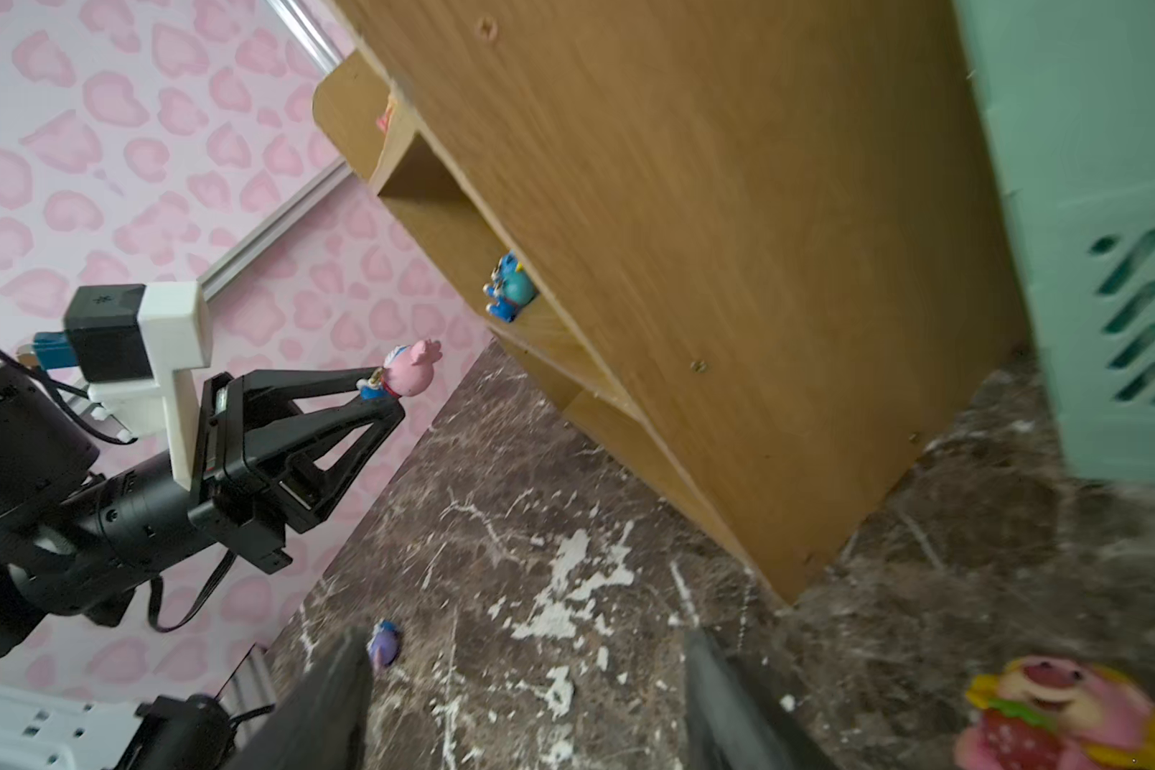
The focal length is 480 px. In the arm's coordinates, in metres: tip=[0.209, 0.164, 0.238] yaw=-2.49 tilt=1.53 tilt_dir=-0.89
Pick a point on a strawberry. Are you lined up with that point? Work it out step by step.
Strawberry: at (1024, 745)
Going straight down, the gripper lands: below the picture
Error right in the picture ≈ 0.082 m
Error up in the picture ≈ 0.034 m
Picture right, in the arm's axes = (cos(yaw), sin(yaw)) = (cos(-2.49), sin(-2.49)) = (-0.795, -0.606)
Picture up, in the arm's axes = (-sin(yaw), cos(yaw)) = (0.606, -0.795)
Move = error right * picture right + error up * picture up = 0.082 * (-0.795, -0.606) + 0.034 * (0.606, -0.795) = (-0.045, -0.077) m
New position = tip + move = (0.209, 0.164) + (-0.045, -0.077) = (0.164, 0.087) m
Length of the move = sqrt((-0.045)^2 + (-0.077)^2) = 0.089 m
Lined up (within 0.02 m)? 0.089 >= 0.02, so no
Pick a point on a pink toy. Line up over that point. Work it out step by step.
Pink toy: at (402, 377)
Going straight down, the gripper lands: below the picture
Error right in the picture ≈ -0.080 m
Error up in the picture ≈ 0.178 m
Picture right, in the arm's axes = (cos(yaw), sin(yaw)) = (cos(-2.49), sin(-2.49)) = (-0.795, -0.606)
Picture up, in the arm's axes = (-sin(yaw), cos(yaw)) = (0.606, -0.795)
Move = error right * picture right + error up * picture up = -0.080 * (-0.795, -0.606) + 0.178 * (0.606, -0.795) = (0.171, -0.093) m
New position = tip + move = (0.209, 0.164) + (0.171, -0.093) = (0.380, 0.071) m
Length of the move = sqrt(0.171^2 + (-0.093)^2) = 0.195 m
Lined up already (within 0.02 m)? 0.195 >= 0.02, so no
